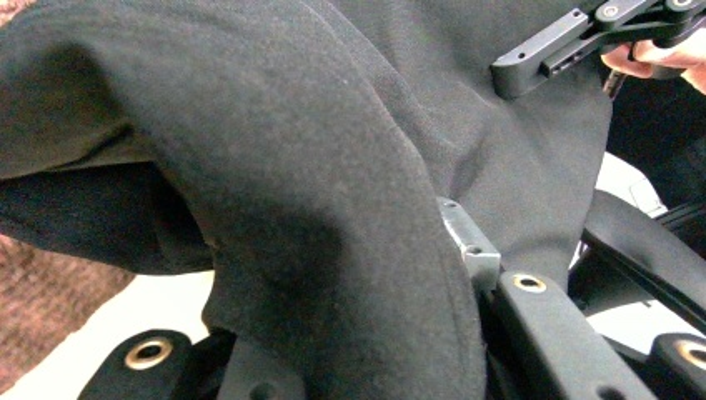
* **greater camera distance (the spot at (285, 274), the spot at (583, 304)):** spot at (583, 304)
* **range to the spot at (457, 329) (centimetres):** 5.7
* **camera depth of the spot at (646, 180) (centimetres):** 136.9
